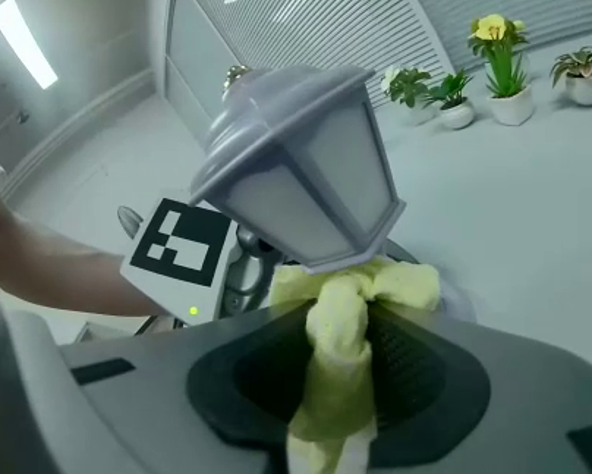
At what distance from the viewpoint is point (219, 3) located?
0.897 metres

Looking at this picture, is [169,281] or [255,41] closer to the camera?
[169,281]

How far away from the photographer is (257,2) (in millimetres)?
756

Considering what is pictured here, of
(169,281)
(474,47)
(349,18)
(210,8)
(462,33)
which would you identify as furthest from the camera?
(210,8)

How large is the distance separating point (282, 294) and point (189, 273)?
0.057m

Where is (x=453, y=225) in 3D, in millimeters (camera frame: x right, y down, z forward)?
(155, -6, 186)

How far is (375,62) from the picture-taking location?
664mm

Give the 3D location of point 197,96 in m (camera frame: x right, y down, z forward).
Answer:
(-1.136, -1.449, 2.045)

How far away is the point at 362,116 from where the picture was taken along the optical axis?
0.062 m

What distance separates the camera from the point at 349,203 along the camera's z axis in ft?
0.224

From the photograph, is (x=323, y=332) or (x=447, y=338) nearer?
(x=447, y=338)

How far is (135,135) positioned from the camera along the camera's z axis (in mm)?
2837

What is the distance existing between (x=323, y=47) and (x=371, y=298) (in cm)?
109.5

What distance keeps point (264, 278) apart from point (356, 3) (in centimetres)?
97.3

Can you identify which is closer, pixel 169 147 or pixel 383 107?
pixel 383 107

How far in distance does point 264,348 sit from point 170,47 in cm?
285.3

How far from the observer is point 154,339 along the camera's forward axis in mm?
68

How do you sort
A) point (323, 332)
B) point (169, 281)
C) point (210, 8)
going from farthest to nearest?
point (210, 8) → point (169, 281) → point (323, 332)

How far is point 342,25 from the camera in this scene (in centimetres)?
62.3

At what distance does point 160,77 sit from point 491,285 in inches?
144.67

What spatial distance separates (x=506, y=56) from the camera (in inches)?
5.47

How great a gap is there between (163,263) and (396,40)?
36.62 inches

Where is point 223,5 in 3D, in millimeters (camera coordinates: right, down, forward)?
(-526, -1345, 892)
